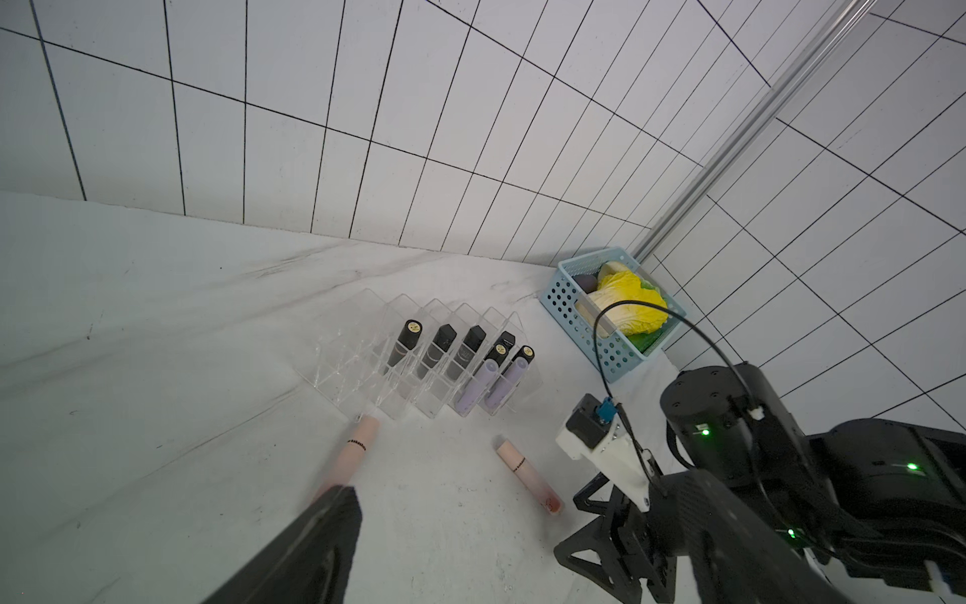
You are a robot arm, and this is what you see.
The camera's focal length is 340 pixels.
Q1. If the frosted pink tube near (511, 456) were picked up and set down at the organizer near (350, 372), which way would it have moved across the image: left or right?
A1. left

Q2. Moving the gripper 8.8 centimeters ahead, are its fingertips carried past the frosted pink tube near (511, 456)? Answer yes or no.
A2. no

